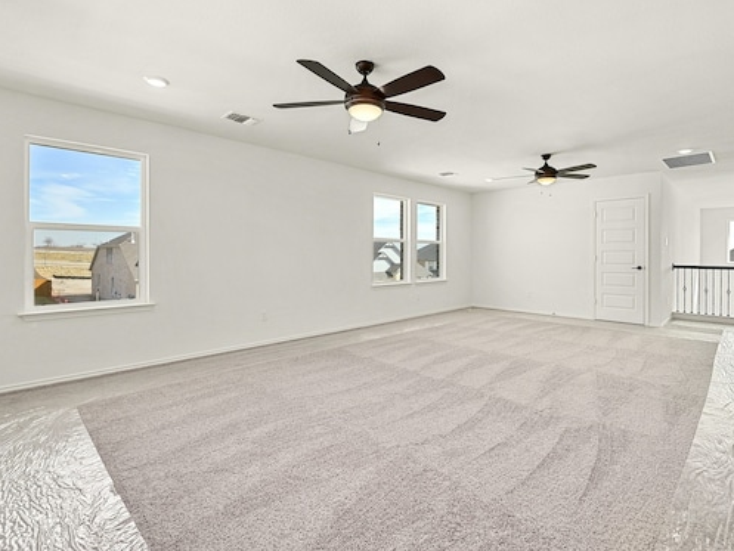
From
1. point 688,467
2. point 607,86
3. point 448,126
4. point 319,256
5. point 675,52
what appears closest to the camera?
point 688,467

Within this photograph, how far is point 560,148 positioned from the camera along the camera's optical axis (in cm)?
504

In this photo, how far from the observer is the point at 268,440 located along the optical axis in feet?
8.77

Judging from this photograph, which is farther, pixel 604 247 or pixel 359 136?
pixel 604 247

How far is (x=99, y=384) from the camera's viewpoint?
3.96 meters

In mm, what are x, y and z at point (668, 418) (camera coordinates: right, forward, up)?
(2177, 2775, -1030)

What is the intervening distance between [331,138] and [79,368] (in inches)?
140

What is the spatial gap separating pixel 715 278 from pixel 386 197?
784cm

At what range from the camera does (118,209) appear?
437 cm

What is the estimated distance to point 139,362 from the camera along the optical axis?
449 centimetres

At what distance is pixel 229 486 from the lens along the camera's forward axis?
2.18 m

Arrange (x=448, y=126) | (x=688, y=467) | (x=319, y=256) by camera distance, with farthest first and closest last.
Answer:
1. (x=319, y=256)
2. (x=448, y=126)
3. (x=688, y=467)

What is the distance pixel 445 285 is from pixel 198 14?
22.1 ft

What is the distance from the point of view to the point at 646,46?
8.29ft

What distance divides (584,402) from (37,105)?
5.42m

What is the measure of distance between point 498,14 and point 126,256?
4.20 meters

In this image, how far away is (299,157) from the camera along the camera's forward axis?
5766 millimetres

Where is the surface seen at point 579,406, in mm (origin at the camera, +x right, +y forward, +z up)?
(1656, 3032, -1015)

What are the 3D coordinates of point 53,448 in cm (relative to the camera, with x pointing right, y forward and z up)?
(-194, 270, -107)

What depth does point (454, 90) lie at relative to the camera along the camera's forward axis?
335 centimetres

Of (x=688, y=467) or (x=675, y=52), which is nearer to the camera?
(x=688, y=467)

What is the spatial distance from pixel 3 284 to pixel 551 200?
795 centimetres

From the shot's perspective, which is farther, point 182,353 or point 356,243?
point 356,243
